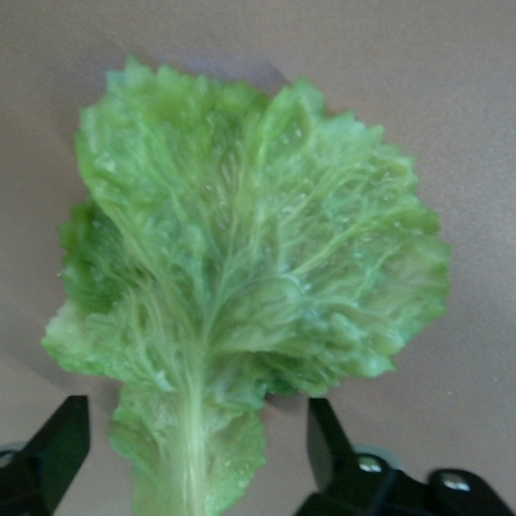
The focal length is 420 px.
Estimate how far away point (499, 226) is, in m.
0.12
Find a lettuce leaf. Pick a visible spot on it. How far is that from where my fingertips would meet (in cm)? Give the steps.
Where the fingertips would meet: pixel (202, 411), depth: about 16.4 cm
Lettuce leaf: pixel (256, 253), depth: about 11.5 cm
Ahead = object depth - fingertip depth = 11.5 - 16.4 = -4.9 cm
Right of the fingertips: about 1.8 cm
Down from the fingertips: about -6.2 cm
Distance = sqrt(ahead^2 + right^2 + down^2) = sqrt((-4.9)^2 + 1.8^2 + (-6.2)^2) = 8.1 cm
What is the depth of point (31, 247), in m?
0.14
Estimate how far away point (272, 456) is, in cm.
16.8
